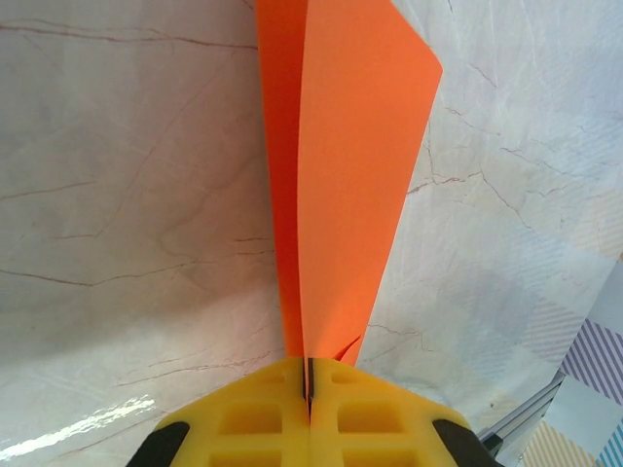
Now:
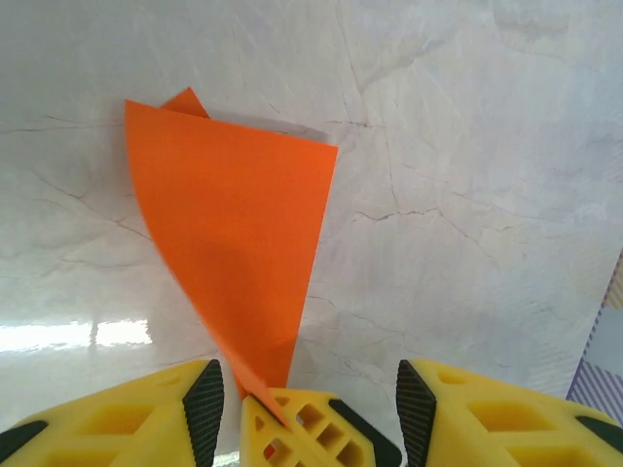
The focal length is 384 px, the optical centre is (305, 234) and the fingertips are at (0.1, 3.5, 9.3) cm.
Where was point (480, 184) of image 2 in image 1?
[535, 135]
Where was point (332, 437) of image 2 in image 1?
out of view
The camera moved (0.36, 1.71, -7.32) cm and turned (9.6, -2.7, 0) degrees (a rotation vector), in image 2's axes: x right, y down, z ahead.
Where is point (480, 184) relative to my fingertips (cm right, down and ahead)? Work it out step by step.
Match in image 1: (535, 135)
Lens distortion: small
With the camera's turn undone = (535, 135) rotated by (-9.6, 2.7, 0) degrees = (553, 199)
Shift in x = 553 - 480 = 73 px
Pixels from centre = 553 - 305 = 248 px
Depth = (focal length * move right - pixels from centre * move ahead) / shift = (384 * 0.36 - 248 * (-7.32)) / 73 = (138.24 - (-1815.36)) / 73 = 1953.6 / 73 = 26.8 cm
Right of the camera = (x - centre x) * depth / focal length = (480 - 305) * 26.8 / 384 = 12.2 cm
Down from the camera = (y - centre y) * depth / focal length = (184 - 234) * 26.8 / 384 = -3.5 cm
Offset = (right, down, depth) - fingertips = (12.2, -3.5, 26.8) - (0.1, 3.5, 9.3) = (12.1, -7.0, 17.5) cm
Between the fingers? no
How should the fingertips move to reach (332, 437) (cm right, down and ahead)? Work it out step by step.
Match in image 1: out of view, so can't triangulate
Estimated depth ≈ 16.6 cm
Right of the camera = (x - centre x) * depth / focal length = (332 - 305) * 16.6 / 384 = 1.2 cm
Down from the camera = (y - centre y) * depth / focal length = (437 - 234) * 16.6 / 384 = 8.8 cm
Offset = (right, down, depth) - fingertips = (1.2, 8.8, 16.6) - (0.1, 3.5, 9.3) = (1.1, 5.3, 7.3) cm
Between the fingers? no
